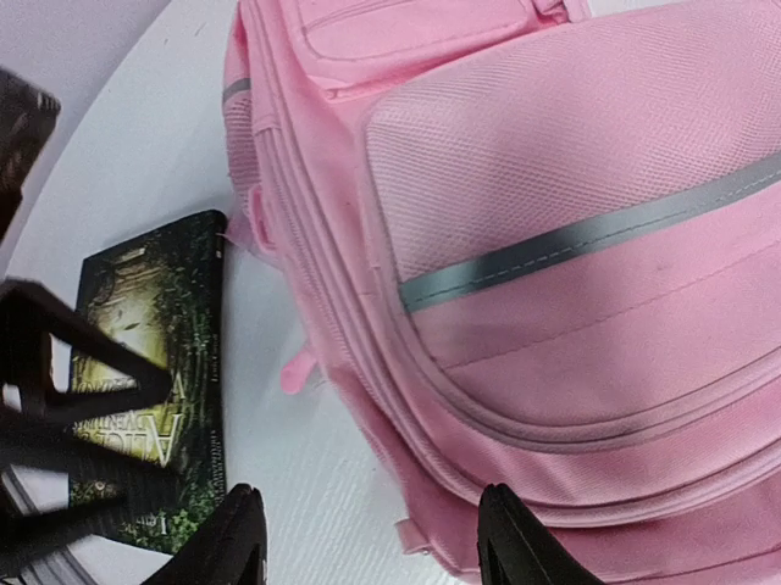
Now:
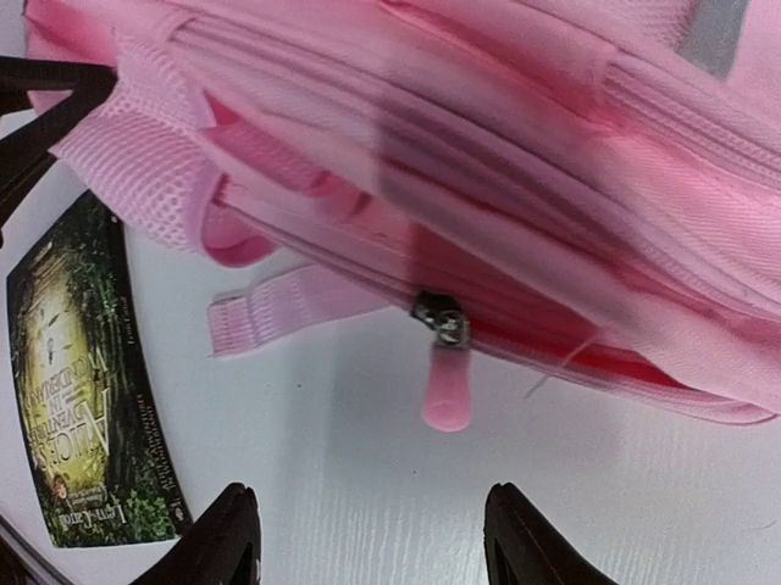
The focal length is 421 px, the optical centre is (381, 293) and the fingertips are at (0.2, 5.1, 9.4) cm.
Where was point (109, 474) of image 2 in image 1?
[160, 487]
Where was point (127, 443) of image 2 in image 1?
[190, 469]
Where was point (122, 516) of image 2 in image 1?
[164, 527]
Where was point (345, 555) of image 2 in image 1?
out of view
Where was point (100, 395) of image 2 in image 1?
[171, 417]
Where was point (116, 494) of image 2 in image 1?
[164, 507]
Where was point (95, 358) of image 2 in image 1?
[173, 382]
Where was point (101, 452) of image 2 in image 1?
[157, 466]
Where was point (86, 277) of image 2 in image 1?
[178, 301]
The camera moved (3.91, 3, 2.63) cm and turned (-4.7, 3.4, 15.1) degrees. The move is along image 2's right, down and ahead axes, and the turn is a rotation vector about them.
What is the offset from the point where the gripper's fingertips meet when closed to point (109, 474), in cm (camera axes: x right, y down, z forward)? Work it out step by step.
Same point in image 1: (160, 487)
Lens distortion: too large to triangulate
Depth by eye ~ 18.3 cm
Right of the camera ~ -15.0 cm
Down from the camera ~ 10.0 cm
From the fingertips = (right, down, depth) - fingertips = (-15.0, 10.0, 18.3) - (0.2, 5.1, 9.4) = (-15.2, 4.9, 8.9) cm
Is that point where the fingertips would close? no
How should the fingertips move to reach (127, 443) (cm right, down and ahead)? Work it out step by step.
Same point in image 1: (190, 469)
Lens distortion: too large to triangulate
Depth by eye ~ 18.0 cm
Right of the camera ~ -13.1 cm
Down from the camera ~ 7.7 cm
From the fingertips = (right, down, depth) - fingertips = (-13.1, 7.7, 18.0) - (0.2, 5.1, 9.4) = (-13.3, 2.6, 8.6) cm
Is that point where the fingertips would close? no
